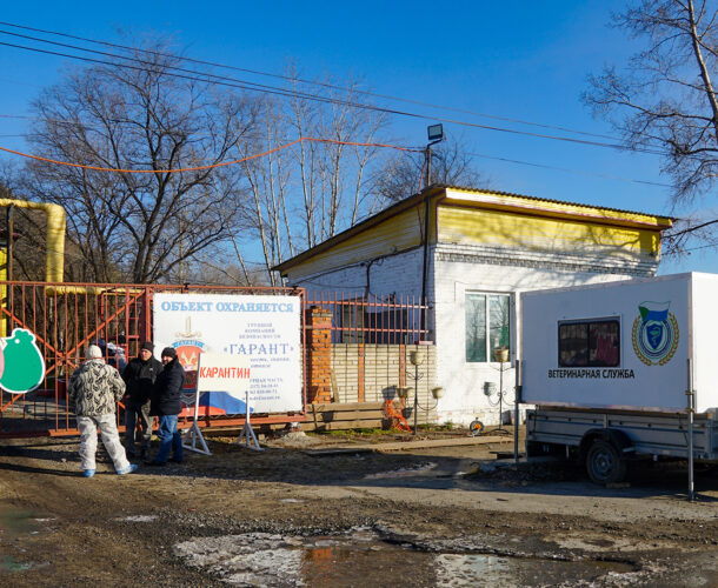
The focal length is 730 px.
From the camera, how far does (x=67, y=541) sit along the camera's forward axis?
6387mm

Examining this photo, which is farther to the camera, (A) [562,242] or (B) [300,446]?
(A) [562,242]

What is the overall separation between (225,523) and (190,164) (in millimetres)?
26858

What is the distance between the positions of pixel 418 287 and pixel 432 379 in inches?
85.4

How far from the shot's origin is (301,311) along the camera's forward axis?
579 inches

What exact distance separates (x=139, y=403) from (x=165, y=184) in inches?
863

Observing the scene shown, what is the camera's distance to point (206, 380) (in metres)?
12.2

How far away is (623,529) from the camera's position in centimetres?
696

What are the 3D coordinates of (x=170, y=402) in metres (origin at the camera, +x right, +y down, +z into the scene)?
(-2.83, 1.63, 10.97)

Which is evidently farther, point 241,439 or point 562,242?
point 562,242

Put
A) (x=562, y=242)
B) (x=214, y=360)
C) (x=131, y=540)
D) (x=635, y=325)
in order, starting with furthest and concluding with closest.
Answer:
(x=562, y=242), (x=214, y=360), (x=635, y=325), (x=131, y=540)

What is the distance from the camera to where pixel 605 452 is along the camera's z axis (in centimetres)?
952

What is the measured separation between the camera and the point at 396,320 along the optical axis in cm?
1620

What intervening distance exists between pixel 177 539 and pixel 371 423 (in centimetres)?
884

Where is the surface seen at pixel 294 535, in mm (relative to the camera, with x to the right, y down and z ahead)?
(-588, 2216, 6711)

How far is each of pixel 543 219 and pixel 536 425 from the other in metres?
8.73

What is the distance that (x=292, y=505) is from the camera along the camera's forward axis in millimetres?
8109

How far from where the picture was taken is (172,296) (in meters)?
12.4

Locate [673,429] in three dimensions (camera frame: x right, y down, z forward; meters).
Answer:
(3.80, 1.64, 8.85)

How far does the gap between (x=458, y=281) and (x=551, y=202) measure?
3.55m

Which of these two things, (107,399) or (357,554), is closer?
(357,554)

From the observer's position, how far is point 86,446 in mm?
9938

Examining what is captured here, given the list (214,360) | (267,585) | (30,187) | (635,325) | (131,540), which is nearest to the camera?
(267,585)
